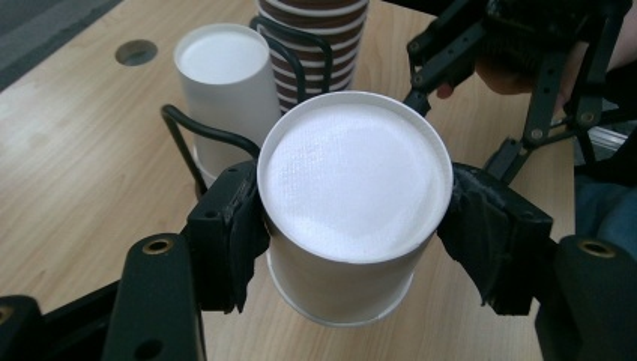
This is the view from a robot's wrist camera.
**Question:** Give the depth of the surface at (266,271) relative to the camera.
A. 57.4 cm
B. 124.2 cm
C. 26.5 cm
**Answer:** C

